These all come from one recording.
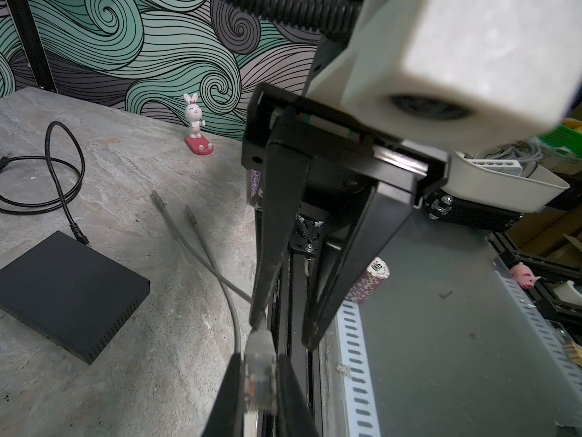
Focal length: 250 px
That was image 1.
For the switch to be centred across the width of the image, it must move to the right.
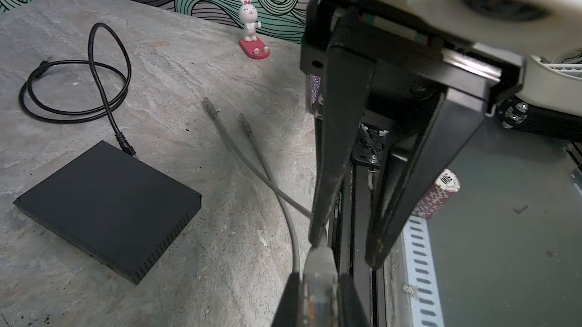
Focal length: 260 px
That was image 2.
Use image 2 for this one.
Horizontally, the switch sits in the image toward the left.
